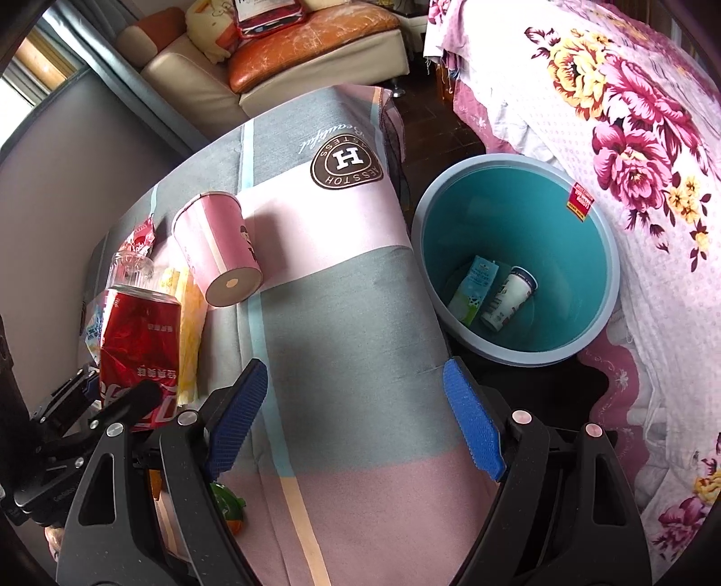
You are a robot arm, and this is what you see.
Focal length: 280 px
closest to cam between the spot at column 245, row 85 and the spot at column 371, row 249?

the spot at column 371, row 249

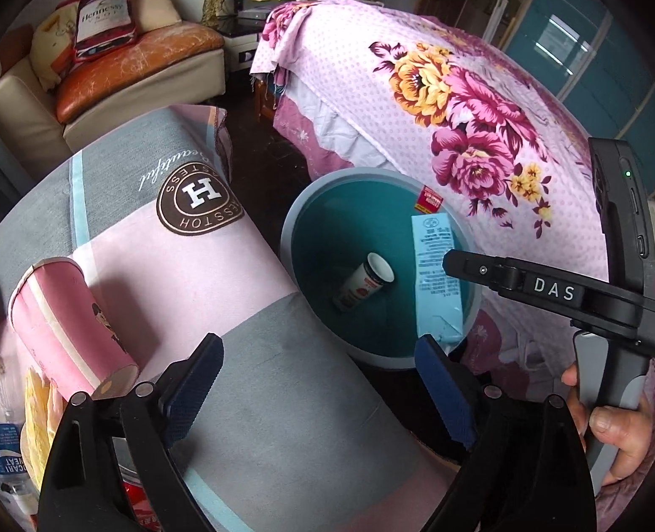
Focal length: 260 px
closest to cam between the spot at column 492, row 428 and the spot at column 192, row 158?

the spot at column 492, row 428

